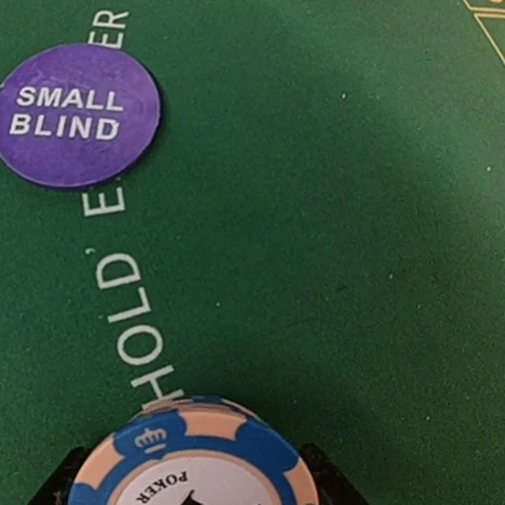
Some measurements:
### When the purple button at x=78, y=109 is pulled away from the blue-white poker chip at x=195, y=481, which side of the purple button at x=78, y=109 goes last, right or left?
right

### Is it true that the purple button at x=78, y=109 is anywhere but the right half of the image?
yes

### In a depth image where larger numbers mean farther from the camera, which would have the smaller value, the purple button at x=78, y=109 or the blue-white poker chip at x=195, y=481?
the blue-white poker chip

